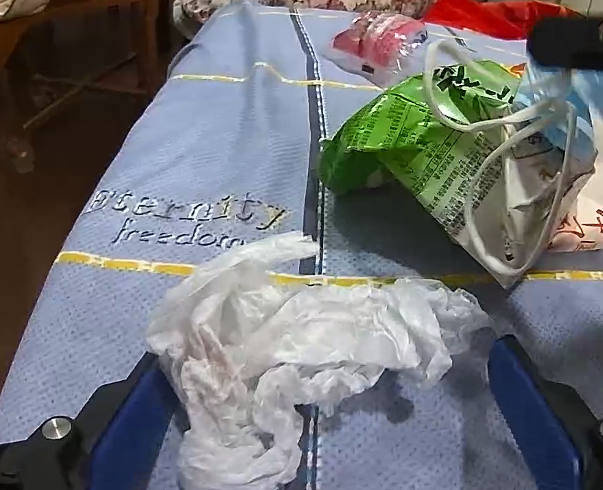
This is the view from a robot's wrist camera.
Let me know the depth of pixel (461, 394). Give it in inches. 4.7 inches from the camera.
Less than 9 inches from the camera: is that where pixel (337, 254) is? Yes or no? Yes.
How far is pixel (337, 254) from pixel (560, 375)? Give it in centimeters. approx 9.4 centimeters
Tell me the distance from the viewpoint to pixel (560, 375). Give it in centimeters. Estimated at 12.3 centimeters.
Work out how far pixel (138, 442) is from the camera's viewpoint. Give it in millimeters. About 85 millimeters from the camera.
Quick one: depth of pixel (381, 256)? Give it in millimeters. Estimated at 159 millimeters.
